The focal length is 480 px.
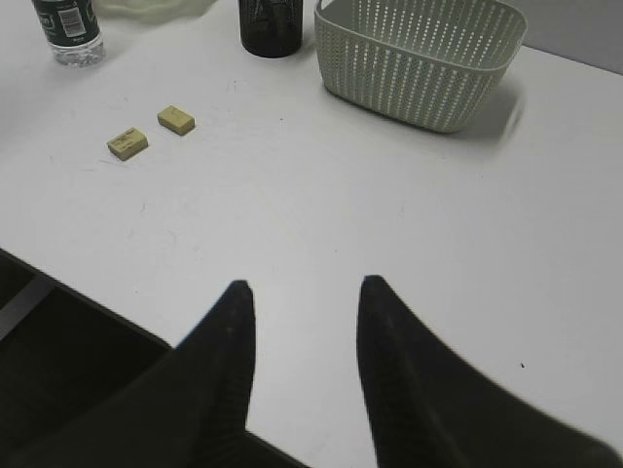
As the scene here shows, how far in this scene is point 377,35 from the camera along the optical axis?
607 mm

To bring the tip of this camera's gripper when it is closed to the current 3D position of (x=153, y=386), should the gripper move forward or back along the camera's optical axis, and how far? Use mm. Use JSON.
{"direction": "back", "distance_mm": 47}

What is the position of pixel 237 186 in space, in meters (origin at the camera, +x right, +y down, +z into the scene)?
(-0.072, -0.028, 0.447)

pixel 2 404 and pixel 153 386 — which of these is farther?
pixel 2 404

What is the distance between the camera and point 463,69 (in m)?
0.432

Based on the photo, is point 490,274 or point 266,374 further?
point 490,274

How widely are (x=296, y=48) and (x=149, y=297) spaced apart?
14.44 inches

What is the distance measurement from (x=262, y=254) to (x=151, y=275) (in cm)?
9.0

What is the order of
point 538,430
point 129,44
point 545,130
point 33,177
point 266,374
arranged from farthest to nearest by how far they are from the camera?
point 129,44 → point 545,130 → point 33,177 → point 266,374 → point 538,430

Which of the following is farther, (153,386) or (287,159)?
(287,159)

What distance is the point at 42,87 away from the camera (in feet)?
1.738

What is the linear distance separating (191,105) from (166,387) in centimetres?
48.2

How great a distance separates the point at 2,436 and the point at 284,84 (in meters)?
0.924

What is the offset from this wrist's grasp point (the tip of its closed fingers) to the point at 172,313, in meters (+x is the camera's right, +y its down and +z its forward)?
(-0.106, 0.048, 0.243)

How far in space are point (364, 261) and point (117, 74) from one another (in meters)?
0.365

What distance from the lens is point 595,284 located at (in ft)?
1.293

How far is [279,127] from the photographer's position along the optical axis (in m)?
0.504

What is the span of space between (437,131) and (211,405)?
1.544 feet

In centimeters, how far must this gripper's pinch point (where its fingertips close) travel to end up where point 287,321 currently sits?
24.8

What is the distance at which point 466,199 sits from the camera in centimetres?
44.8

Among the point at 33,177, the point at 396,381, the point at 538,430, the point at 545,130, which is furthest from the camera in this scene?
the point at 545,130

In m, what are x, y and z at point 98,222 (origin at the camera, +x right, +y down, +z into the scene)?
(-0.186, 0.006, 0.416)

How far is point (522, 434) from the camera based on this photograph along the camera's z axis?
0.061 m

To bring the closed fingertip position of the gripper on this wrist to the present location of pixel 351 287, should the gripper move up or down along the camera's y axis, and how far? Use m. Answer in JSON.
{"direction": "down", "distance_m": 0.031}

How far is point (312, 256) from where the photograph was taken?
1.312 feet

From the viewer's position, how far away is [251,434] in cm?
31.3

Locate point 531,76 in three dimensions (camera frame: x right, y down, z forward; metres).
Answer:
(0.262, -0.167, 0.577)
